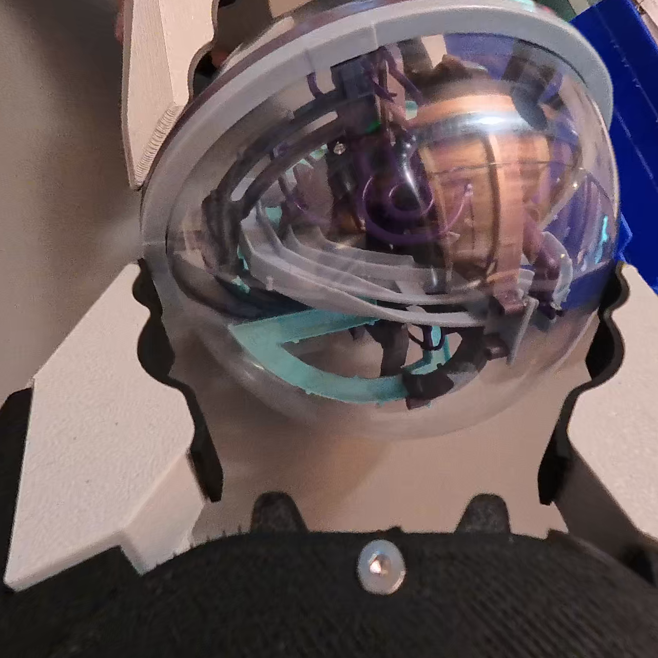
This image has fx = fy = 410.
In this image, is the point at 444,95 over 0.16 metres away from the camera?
no
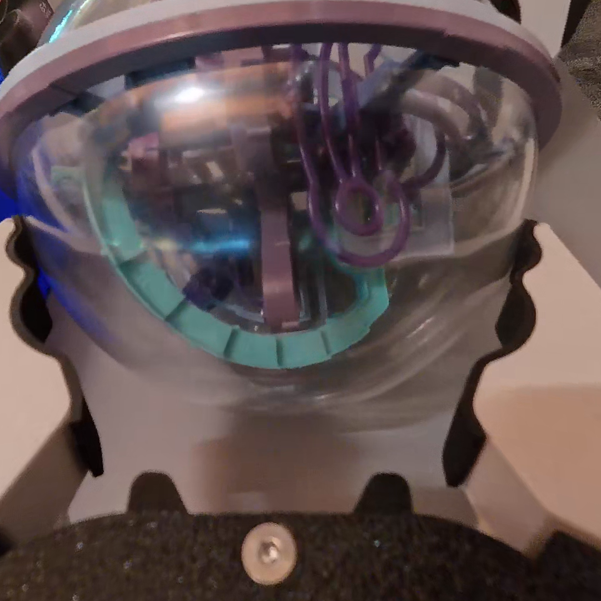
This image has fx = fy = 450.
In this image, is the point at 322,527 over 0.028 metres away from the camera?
yes
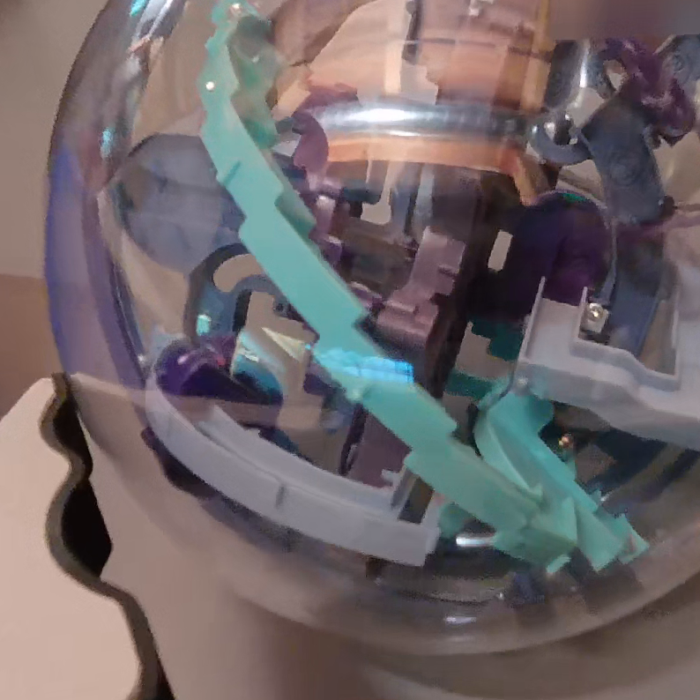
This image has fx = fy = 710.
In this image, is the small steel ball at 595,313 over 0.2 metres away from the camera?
no
